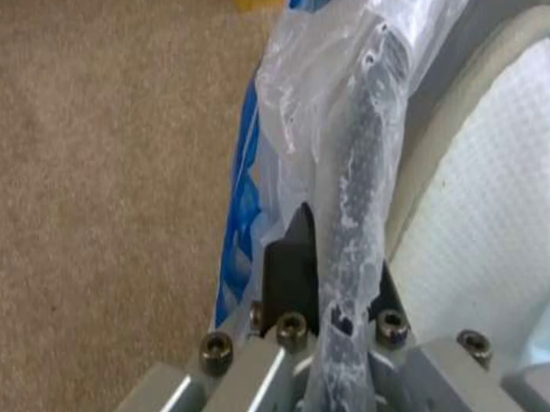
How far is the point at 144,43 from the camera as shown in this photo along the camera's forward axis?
0.504 m

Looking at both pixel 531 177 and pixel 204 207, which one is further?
pixel 204 207

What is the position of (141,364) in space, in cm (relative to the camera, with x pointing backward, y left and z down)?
(-35.7, 12.5, 11.3)

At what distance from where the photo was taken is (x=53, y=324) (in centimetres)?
35.5

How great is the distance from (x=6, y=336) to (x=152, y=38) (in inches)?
12.40

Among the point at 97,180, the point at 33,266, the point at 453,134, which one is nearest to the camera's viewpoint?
the point at 453,134

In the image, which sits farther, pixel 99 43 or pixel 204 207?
pixel 99 43

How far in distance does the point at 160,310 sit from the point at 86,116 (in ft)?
0.650

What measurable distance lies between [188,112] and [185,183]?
0.076m

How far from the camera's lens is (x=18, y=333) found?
345mm

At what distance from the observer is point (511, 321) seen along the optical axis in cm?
14.3

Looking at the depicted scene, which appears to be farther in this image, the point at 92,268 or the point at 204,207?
the point at 204,207

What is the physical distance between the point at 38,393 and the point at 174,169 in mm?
214

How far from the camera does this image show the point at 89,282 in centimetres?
37.7

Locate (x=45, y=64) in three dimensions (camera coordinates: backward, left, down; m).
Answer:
(-0.460, 0.270, -0.125)

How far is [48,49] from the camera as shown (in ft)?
1.539

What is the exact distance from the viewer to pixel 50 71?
45.9 cm

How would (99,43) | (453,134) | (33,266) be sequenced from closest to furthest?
(453,134) → (33,266) → (99,43)

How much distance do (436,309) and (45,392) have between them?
340mm

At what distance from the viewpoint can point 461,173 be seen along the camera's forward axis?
0.412 feet

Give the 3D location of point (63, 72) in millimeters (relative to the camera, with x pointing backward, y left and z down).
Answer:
(-461, 250, -118)

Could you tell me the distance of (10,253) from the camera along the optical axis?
0.370 meters

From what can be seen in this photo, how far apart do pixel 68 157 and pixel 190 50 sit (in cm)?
18.6
